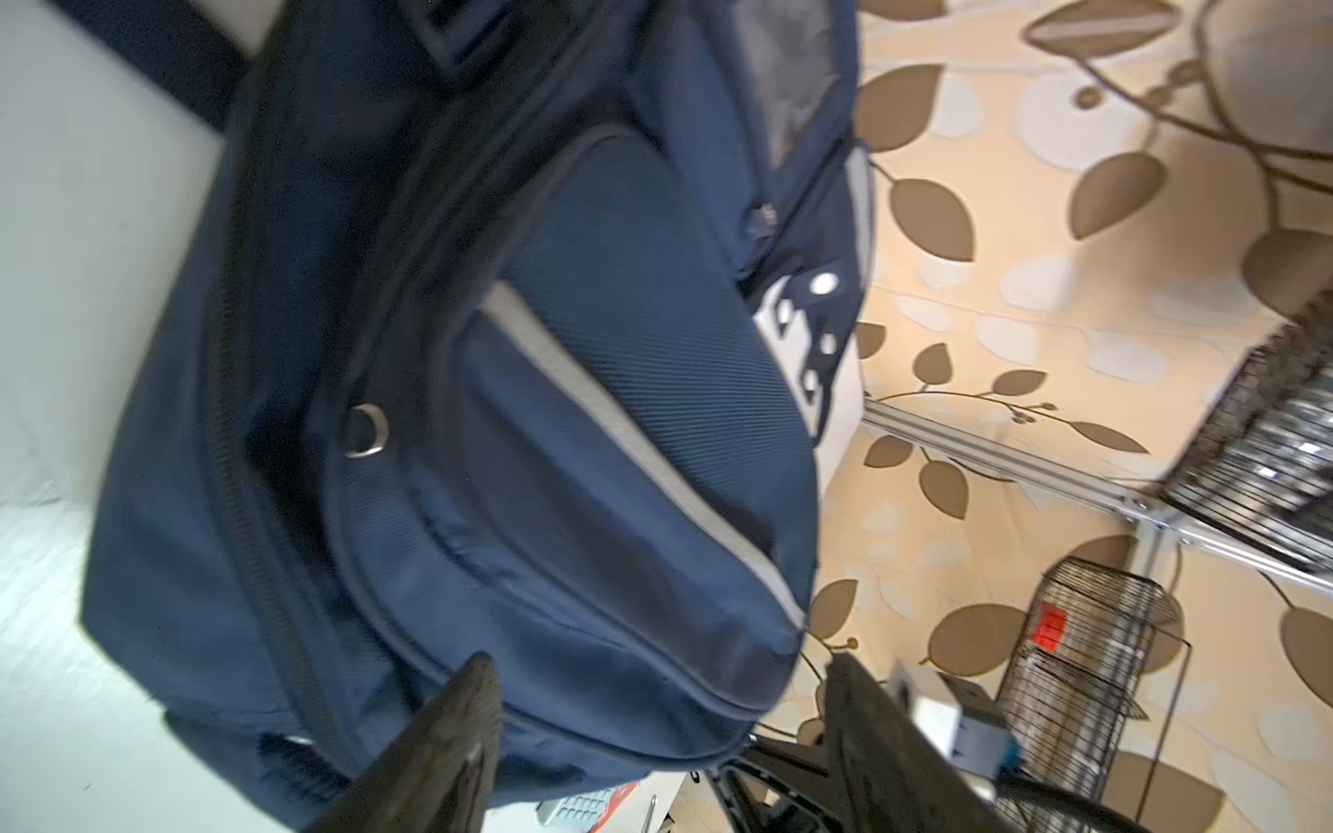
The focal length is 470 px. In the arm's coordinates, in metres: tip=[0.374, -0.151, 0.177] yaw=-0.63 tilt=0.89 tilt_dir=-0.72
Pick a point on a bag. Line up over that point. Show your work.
Bag: at (354, 432)
Where the gripper would land: (483, 536)
Gap right in the image ≈ -0.014 m
Gap up in the image ≈ 0.026 m
Image right, in the arm's axes = (cos(yaw), sin(yaw)) = (cos(-0.63), sin(-0.63)) = (0.808, -0.589)
Image up, in the arm's axes = (-sin(yaw), cos(yaw)) = (0.589, 0.808)
Move = gap right * image right + gap up * image up = -0.014 * (0.808, -0.589) + 0.026 * (0.589, 0.808) = (0.004, 0.029) m
Target = tip + move = (0.374, -0.151) + (0.004, 0.029) = (0.378, -0.122) m
Length of the move = sqrt(0.004^2 + 0.029^2) = 0.029 m
Lined up before the move (within 0.02 m)? 0.029 >= 0.02, so no
